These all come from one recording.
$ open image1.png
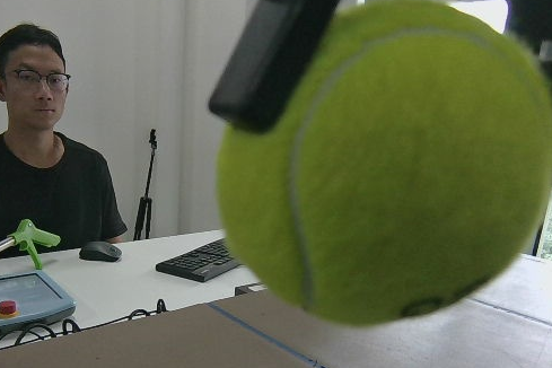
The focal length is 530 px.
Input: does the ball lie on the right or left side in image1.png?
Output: right
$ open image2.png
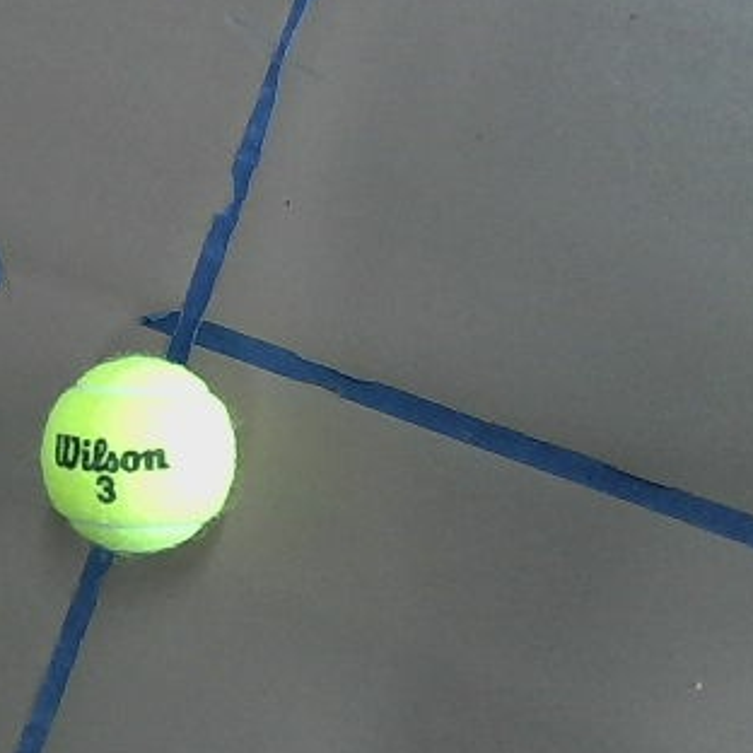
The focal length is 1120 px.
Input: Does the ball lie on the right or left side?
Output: left
